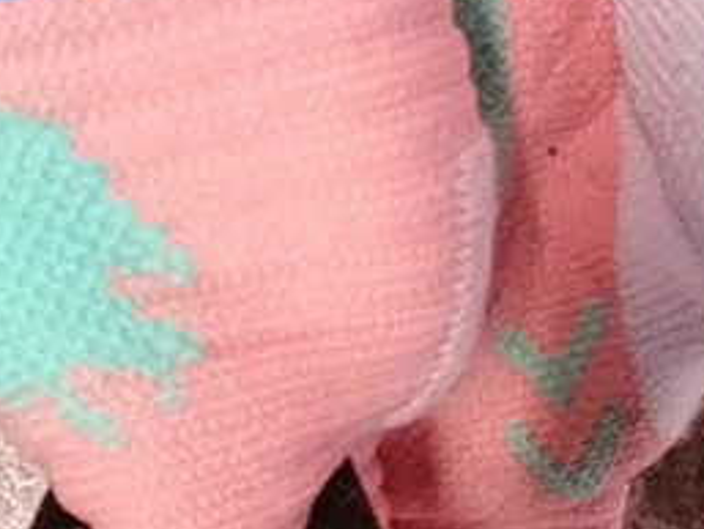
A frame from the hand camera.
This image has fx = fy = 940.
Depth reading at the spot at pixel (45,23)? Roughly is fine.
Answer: 2 inches
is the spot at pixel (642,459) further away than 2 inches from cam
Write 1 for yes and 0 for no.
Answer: 1
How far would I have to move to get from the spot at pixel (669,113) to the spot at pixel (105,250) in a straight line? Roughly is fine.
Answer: 2 inches
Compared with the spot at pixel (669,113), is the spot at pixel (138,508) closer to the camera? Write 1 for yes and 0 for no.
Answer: 1
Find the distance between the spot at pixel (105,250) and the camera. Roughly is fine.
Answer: 2 inches
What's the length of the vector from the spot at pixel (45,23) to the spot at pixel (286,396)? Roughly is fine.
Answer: 1 inch
